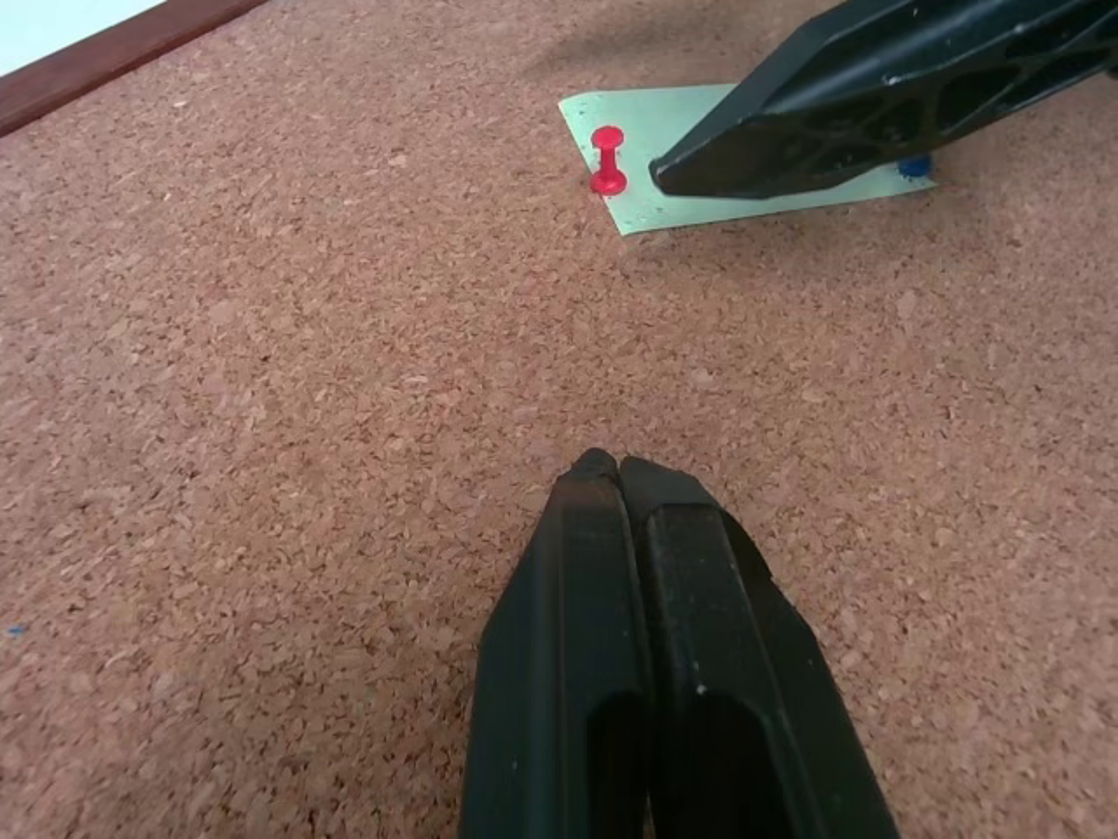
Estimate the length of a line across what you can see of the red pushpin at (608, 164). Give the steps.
True size ≈ 1.4 cm
Edge pixels: (608, 126), (608, 194)
Size in the image = 194 - 126 = 68 px
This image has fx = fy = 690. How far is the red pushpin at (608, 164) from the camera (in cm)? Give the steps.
Depth = focal length × true size / size in the image = 690 × 1.4 / 68 = 14.2 cm
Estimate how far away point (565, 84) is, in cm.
17.3
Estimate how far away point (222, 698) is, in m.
0.09
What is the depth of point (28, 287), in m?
0.13
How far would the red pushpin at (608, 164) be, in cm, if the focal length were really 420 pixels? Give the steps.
Depth = focal length × true size / size in the image = 420 × 1.4 / 68 = 8.6 cm
